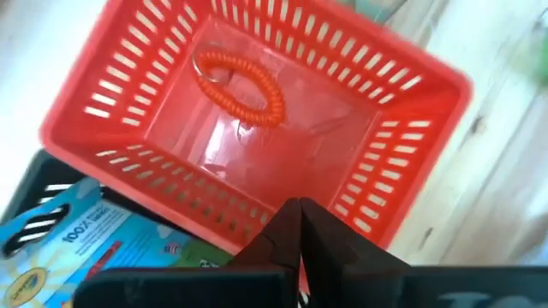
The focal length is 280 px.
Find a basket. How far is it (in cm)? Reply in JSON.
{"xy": [210, 169], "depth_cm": 17.2}
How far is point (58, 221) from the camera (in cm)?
12.8
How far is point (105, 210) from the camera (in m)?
0.15
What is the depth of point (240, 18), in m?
0.16
